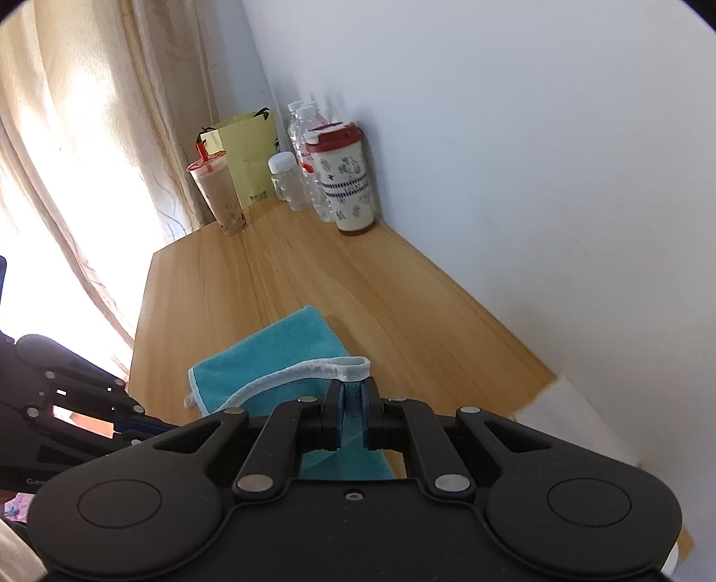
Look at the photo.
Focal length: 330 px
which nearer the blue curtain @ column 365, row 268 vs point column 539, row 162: blue curtain not found
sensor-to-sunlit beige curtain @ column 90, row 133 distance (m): 0.806
